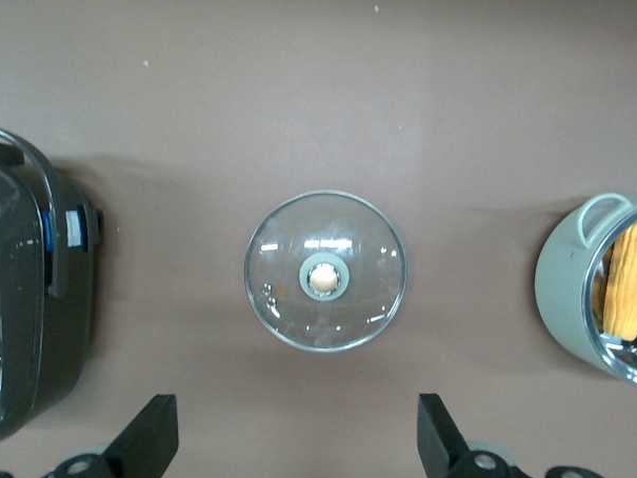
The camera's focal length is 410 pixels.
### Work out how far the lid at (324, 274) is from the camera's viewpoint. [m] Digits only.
0.555

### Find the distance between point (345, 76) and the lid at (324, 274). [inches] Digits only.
11.3

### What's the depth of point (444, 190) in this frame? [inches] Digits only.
23.4

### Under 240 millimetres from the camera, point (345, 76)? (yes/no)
No.

